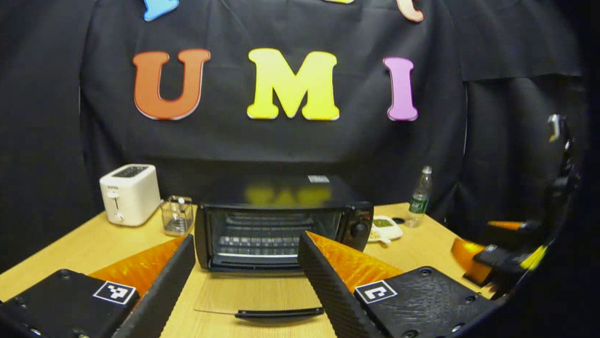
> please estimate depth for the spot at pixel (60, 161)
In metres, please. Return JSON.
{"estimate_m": 0.505}
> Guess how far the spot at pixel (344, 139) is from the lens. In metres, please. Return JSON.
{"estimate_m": 0.851}
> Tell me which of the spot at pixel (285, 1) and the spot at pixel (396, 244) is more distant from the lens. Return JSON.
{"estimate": "spot at pixel (285, 1)"}
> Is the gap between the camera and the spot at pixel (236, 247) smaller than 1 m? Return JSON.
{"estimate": true}
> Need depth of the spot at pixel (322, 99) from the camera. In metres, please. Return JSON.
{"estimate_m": 0.823}
